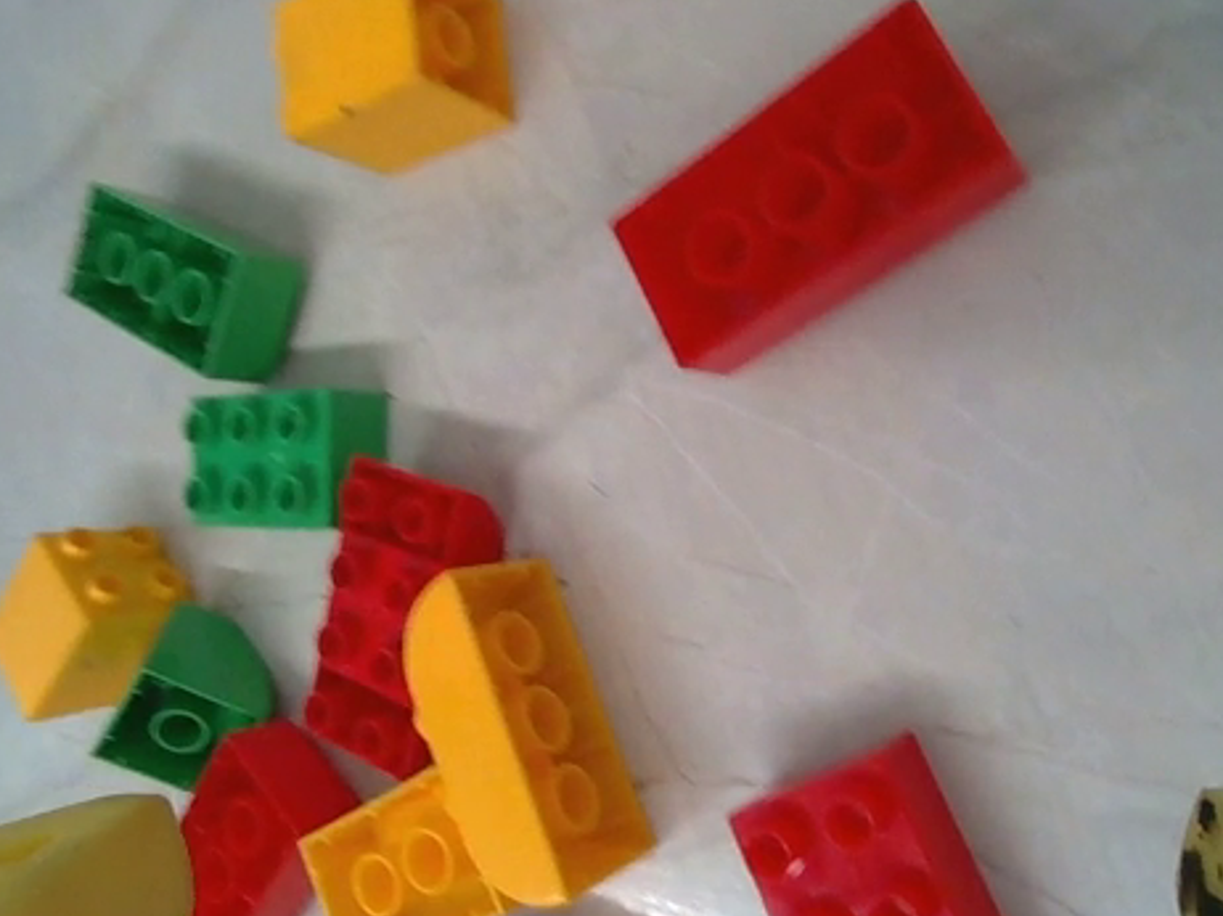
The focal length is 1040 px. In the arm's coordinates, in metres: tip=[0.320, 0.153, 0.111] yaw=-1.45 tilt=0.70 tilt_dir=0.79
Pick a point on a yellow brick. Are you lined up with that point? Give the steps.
Yellow brick: pixel (509, 716)
Where the gripper would land if lowered straight down: (949, 689)
Gap right in the picture ≈ -0.074 m
Gap up in the picture ≈ -0.005 m
Picture right, in the arm's axes = (cos(yaw), sin(yaw)) = (cos(-1.45), sin(-1.45)) = (0.121, -0.993)
Picture up, in the arm's axes = (-sin(yaw), cos(yaw)) = (0.993, 0.121)
Move = gap right * picture right + gap up * picture up = -0.074 * (0.121, -0.993) + (-0.005) * (0.993, 0.121) = (-0.014, 0.073) m
Target = tip + move = (0.320, 0.153) + (-0.014, 0.073) = (0.306, 0.226) m
Length of the move = sqrt((-0.014)^2 + 0.073^2) = 0.074 m
Lined up (within 0.02 m)? 0.074 >= 0.02, so no
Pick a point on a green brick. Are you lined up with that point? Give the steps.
Green brick: pixel (205, 295)
Where the gripper would land if lowered straight down: (949, 689)
Gap right in the picture ≈ -0.177 m
Gap up in the picture ≈ 0.088 m
Picture right, in the arm's axes = (cos(yaw), sin(yaw)) = (cos(-1.45), sin(-1.45)) = (0.121, -0.993)
Picture up, in the arm's axes = (-sin(yaw), cos(yaw)) = (0.993, 0.121)
Move = gap right * picture right + gap up * picture up = -0.177 * (0.121, -0.993) + 0.088 * (0.993, 0.121) = (0.066, 0.186) m
Target = tip + move = (0.320, 0.153) + (0.066, 0.186) = (0.386, 0.339) m
Length of the move = sqrt(0.066^2 + 0.186^2) = 0.197 m
Lined up (within 0.02 m)? 0.197 >= 0.02, so no
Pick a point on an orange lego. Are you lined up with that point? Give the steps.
Orange lego: pixel (80, 612)
Where the gripper would land if lowered straight down: (949, 689)
Gap right in the picture ≈ -0.205 m
Gap up in the picture ≈ 0.010 m
Picture right, in the arm's axes = (cos(yaw), sin(yaw)) = (cos(-1.45), sin(-1.45)) = (0.121, -0.993)
Picture up, in the arm's axes = (-sin(yaw), cos(yaw)) = (0.993, 0.121)
Move = gap right * picture right + gap up * picture up = -0.205 * (0.121, -0.993) + 0.010 * (0.993, 0.121) = (-0.015, 0.205) m
Target = tip + move = (0.320, 0.153) + (-0.015, 0.205) = (0.305, 0.358) m
Length of the move = sqrt((-0.015)^2 + 0.205^2) = 0.206 m
Lined up (within 0.02 m)? 0.206 >= 0.02, so no
